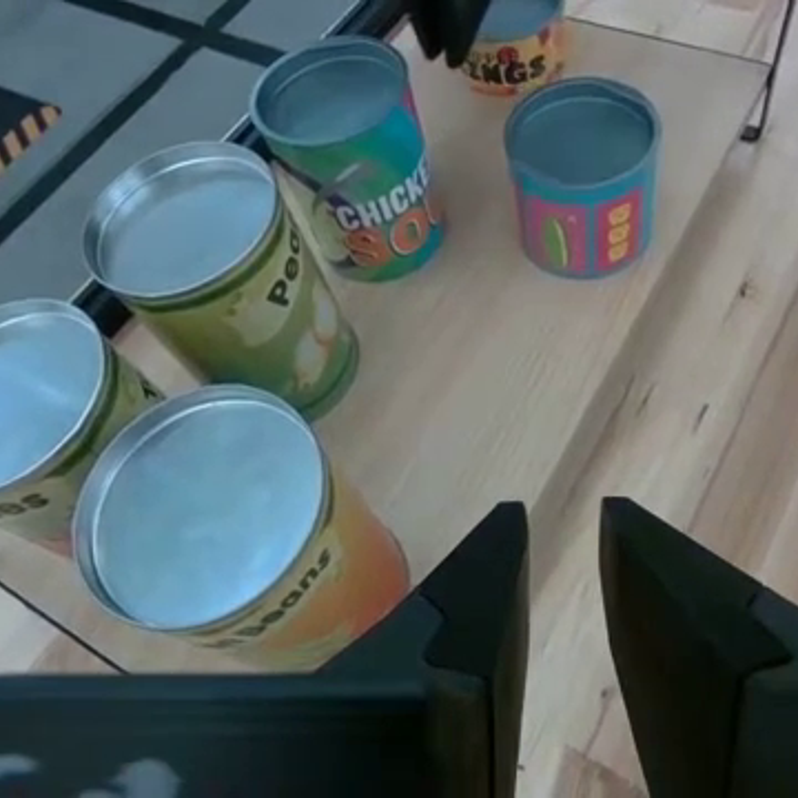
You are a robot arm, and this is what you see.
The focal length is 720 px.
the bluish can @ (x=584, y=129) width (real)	56 mm
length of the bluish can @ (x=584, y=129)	84 mm
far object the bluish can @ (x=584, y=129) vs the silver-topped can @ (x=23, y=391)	the bluish can
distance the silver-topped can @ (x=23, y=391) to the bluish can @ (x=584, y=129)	229 mm
